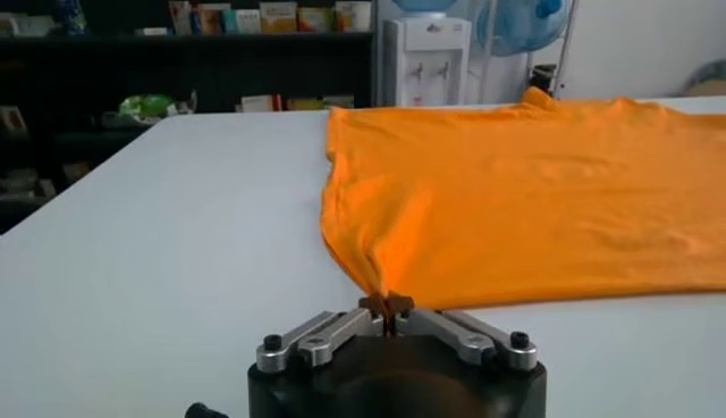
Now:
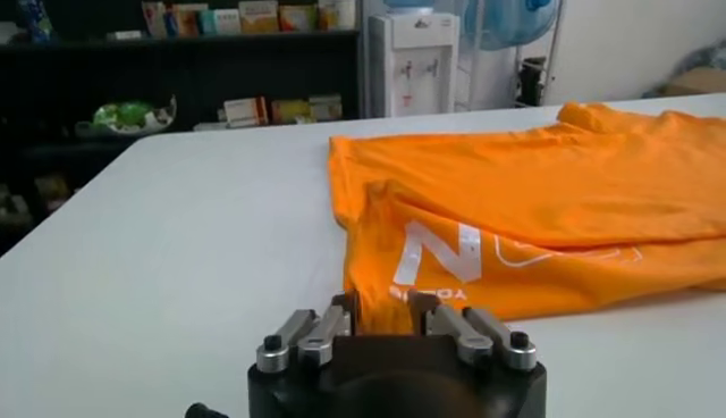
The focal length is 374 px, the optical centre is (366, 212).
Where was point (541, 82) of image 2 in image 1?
[550, 89]
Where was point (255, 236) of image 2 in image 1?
[261, 193]
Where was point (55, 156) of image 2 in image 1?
[81, 143]
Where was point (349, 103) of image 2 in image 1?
[361, 103]
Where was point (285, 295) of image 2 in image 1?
[282, 234]
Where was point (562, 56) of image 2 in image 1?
[572, 64]
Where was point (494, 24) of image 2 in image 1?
[505, 30]
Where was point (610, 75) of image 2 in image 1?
[622, 85]
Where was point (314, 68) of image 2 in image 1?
[329, 69]
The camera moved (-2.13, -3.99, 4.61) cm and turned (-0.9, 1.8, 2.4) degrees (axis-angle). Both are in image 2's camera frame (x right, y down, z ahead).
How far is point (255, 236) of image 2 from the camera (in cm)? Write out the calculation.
In image 1: (261, 193)
Lens distortion: small
Corrected for the turn = (261, 193) rotated by (0.9, -1.8, -2.4) degrees = (247, 192)
Parallax in y = 192 - 236 = -44 px
Pixels from centre = 192 - 212 = -20 px
Depth = (focal length × move down - pixels from centre × move ahead) / parallax = (374 × (-3.99) - (-20) × 4.61) / (-44) = (-1492.26 - (-92.2)) / (-44) = -1400.06 / (-44) = 31.8 cm
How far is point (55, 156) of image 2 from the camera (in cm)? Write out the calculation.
In image 1: (81, 143)
Lens distortion: small
Corrected for the turn = (81, 143) rotated by (0.9, -1.8, -2.4) degrees = (58, 148)
Parallax in y = 148 - 156 = -8 px, too small to triangulate
Estimated depth ≈ 149.4 cm
